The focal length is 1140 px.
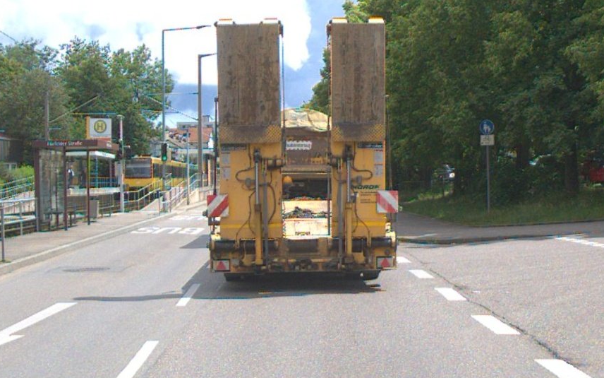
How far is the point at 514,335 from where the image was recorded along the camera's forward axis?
10.8 metres

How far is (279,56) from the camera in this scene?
48.2 feet

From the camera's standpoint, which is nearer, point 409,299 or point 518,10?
point 409,299

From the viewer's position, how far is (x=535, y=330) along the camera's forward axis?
11469 millimetres

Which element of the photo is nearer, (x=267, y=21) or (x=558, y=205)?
(x=267, y=21)

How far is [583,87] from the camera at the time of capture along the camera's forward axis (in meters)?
33.0

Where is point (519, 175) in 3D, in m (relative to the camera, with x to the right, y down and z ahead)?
(8.60, -0.51, 44.93)

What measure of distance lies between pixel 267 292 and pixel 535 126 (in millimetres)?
17076

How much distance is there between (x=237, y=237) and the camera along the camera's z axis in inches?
587

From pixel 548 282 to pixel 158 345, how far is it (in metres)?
6.82

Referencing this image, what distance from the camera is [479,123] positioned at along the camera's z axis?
34371 millimetres

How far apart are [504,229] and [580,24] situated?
635 cm

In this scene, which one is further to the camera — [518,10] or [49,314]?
[518,10]

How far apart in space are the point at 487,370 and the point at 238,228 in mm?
6368

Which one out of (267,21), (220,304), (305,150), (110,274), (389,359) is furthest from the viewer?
(305,150)

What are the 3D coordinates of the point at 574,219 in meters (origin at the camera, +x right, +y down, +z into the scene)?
(6.95, 0.74, 28.95)

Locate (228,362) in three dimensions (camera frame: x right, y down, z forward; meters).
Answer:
(-0.61, 1.37, 9.51)

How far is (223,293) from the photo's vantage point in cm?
1516

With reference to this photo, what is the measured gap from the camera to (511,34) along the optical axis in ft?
104

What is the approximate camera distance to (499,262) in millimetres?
19063

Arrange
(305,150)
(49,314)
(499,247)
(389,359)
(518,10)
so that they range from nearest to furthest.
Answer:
(389,359) → (49,314) → (499,247) → (305,150) → (518,10)

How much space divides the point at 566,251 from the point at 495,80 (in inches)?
531

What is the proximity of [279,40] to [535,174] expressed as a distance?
28.6m
